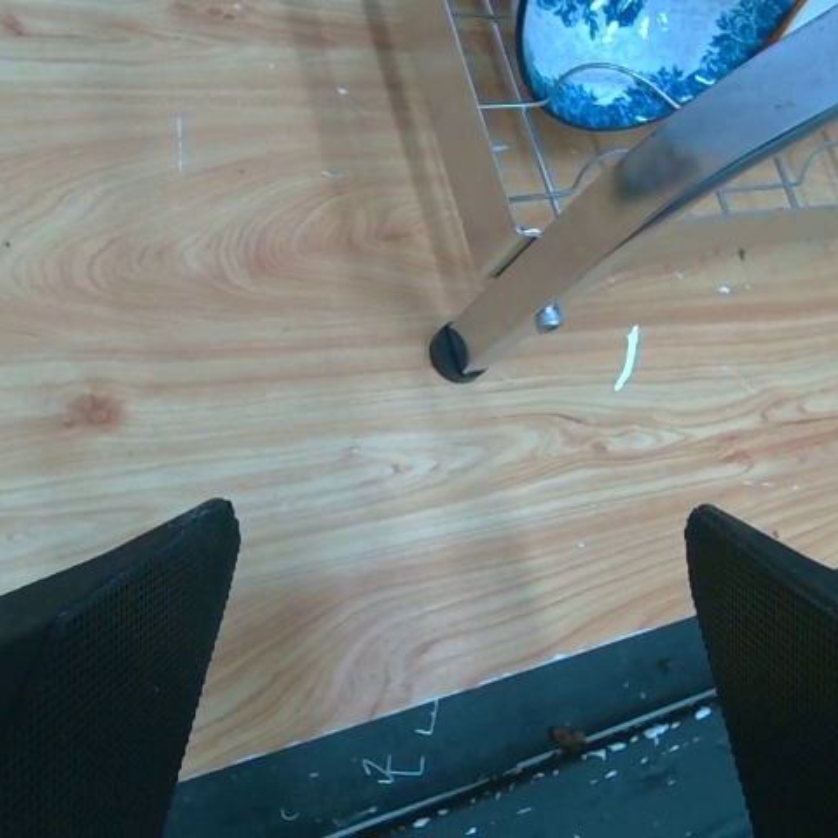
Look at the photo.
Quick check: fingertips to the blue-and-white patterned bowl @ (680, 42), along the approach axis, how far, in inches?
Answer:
9.1 inches
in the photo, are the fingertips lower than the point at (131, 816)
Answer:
no
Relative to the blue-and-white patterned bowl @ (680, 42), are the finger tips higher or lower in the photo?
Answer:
lower
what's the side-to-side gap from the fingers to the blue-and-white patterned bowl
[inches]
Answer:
right: 3.3 inches
